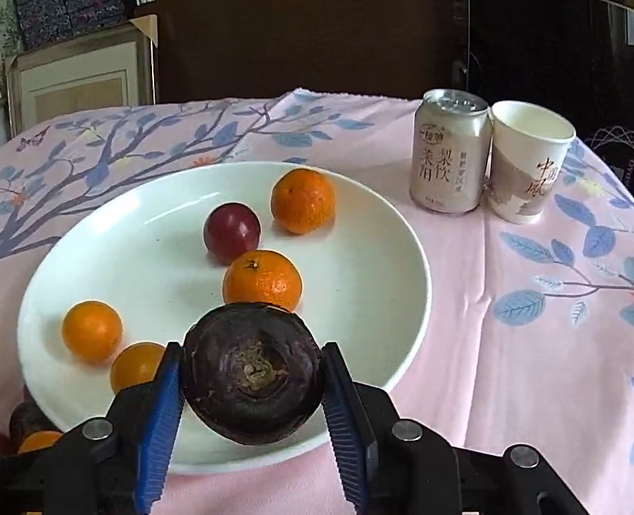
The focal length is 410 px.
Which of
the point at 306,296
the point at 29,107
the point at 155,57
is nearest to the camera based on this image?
the point at 306,296

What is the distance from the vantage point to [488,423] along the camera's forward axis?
0.19 meters

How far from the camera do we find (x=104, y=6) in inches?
39.67

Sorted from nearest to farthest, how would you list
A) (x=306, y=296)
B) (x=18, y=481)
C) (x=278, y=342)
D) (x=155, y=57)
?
(x=18, y=481), (x=278, y=342), (x=306, y=296), (x=155, y=57)

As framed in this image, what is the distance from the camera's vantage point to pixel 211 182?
0.33 metres

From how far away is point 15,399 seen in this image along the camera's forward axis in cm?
18.9

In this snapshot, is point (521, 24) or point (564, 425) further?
point (521, 24)

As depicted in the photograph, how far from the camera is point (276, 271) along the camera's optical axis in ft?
0.72

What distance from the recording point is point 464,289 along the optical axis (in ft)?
0.85

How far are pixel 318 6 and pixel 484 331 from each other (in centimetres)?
96.0

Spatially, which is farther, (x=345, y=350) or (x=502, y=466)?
(x=345, y=350)

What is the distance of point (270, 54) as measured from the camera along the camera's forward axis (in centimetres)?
99.1

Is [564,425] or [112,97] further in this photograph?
[112,97]

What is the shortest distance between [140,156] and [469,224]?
358mm

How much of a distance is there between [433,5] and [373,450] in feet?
3.48

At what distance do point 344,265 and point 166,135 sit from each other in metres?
0.31

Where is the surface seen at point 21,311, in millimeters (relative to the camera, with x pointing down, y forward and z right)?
(35, 201, -181)

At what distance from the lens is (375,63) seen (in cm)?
96.4

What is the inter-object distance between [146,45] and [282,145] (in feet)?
2.79

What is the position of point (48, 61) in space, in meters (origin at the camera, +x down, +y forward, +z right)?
(-0.657, 1.006, -0.860)

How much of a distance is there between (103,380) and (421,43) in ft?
3.34

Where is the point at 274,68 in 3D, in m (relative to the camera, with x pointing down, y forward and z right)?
(-0.510, 1.013, -0.101)

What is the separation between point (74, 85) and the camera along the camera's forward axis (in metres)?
1.03
